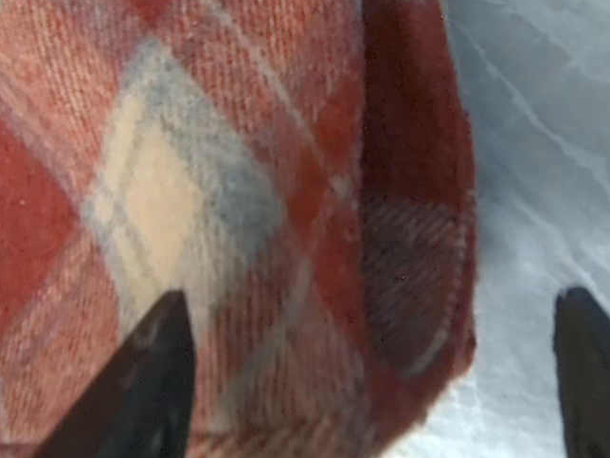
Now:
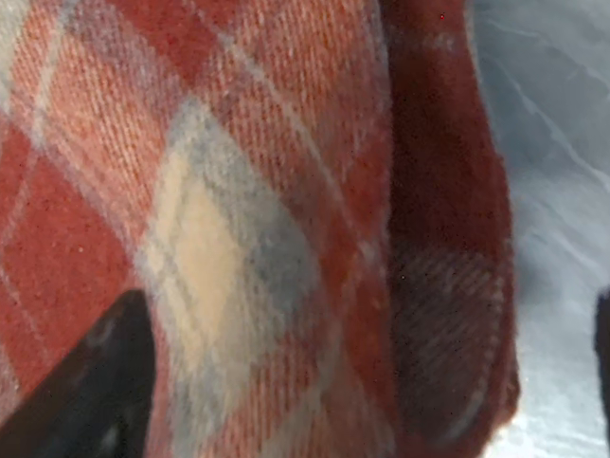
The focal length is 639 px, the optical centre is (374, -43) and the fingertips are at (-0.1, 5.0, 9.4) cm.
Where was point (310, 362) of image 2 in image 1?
[275, 300]
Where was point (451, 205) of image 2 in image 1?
[416, 157]
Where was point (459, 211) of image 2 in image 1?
[424, 163]
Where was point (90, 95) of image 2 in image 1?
[37, 37]
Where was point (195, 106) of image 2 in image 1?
[155, 48]
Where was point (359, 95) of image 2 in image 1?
[332, 37]
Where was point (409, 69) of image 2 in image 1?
[380, 22]
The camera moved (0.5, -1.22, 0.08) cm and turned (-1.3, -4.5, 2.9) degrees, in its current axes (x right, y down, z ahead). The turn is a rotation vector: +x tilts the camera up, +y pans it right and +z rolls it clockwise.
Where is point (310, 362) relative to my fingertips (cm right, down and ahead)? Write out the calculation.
Same point in image 1: (275, 300)
Lens distortion: small
With the camera's turn undone = (275, 300) rotated by (1.3, 4.5, -2.9) degrees = (343, 282)
Disparity in y = 282 - 362 = -80 px
Pixels from centre = 282 - (-43) = 325 px
Depth = (focal length × move down - pixels from centre × move ahead) / disparity = (639 × (-1.22) - 325 × 0.08) / (-80) = (-779.58 - 26) / (-80) = -805.58 / (-80) = 10.1 cm
Right of the camera ≈ -1.0 cm
Down from the camera ≈ 6.0 cm
Offset = (right, down, depth) - fingertips = (-1.0, 6.0, 10.1) - (-0.1, 5.0, 9.4) = (-0.9, 1.0, 0.7) cm
Is that point where the fingertips would close? maybe
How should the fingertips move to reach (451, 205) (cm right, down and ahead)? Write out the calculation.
Same point in image 1: (416, 157)
Lens distortion: small
With the camera's turn undone = (416, 157) rotated by (1.3, 4.5, -2.9) degrees = (476, 139)
Disparity in y = 139 - 205 = -66 px
Pixels from centre = 139 - (-43) = 182 px
Depth = (focal length × move down - pixels from centre × move ahead) / disparity = (639 × (-1.22) - 182 × 0.08) / (-66) = (-779.58 - 14.56) / (-66) = -794.14 / (-66) = 12.0 cm
Right of the camera ≈ 1.5 cm
Down from the camera ≈ 4.4 cm
Offset = (right, down, depth) - fingertips = (1.5, 4.4, 12.0) - (-0.1, 5.0, 9.4) = (1.6, -0.6, 2.6) cm
Is that point where the fingertips would close? no
